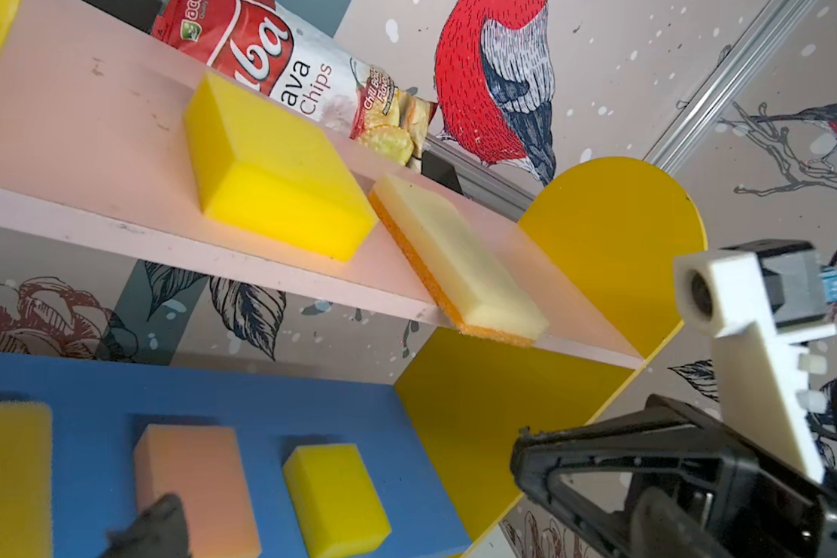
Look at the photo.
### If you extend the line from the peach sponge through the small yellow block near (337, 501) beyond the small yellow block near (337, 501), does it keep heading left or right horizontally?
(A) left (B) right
B

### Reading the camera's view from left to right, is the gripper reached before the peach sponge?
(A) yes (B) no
B

